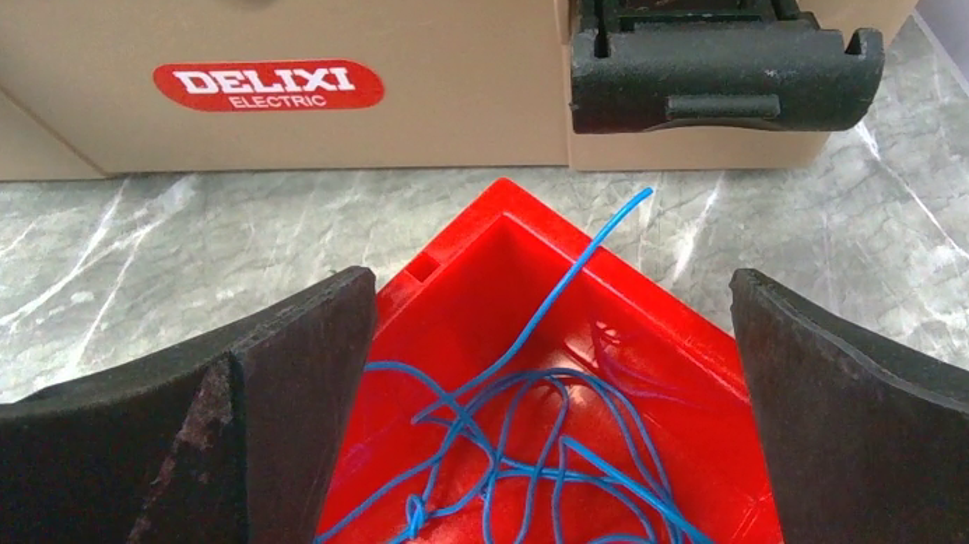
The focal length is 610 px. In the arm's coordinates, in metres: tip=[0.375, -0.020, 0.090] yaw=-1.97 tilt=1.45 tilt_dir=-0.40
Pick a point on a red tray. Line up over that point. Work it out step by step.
Red tray: at (621, 333)
Spot straight below the gripper: (553, 307)
Error right in the image ≈ 0.019 m
Error up in the image ≈ -0.003 m
Image right, in the arm's axes = (cos(yaw), sin(yaw)) = (cos(-1.97), sin(-1.97)) = (-0.389, -0.921)
Image up, in the arm's axes = (-sin(yaw), cos(yaw)) = (0.921, -0.389)
Move = error right * image right + error up * image up = 0.019 * (-0.389, -0.921) + (-0.003) * (0.921, -0.389) = (-0.010, -0.016) m
Target = tip + move = (0.375, -0.020) + (-0.010, -0.016) = (0.365, -0.036) m
Distance to move = sqrt((-0.010)^2 + (-0.016)^2) = 0.019 m
Lined up already (within 0.02 m)? 0.019 < 0.02, so yes
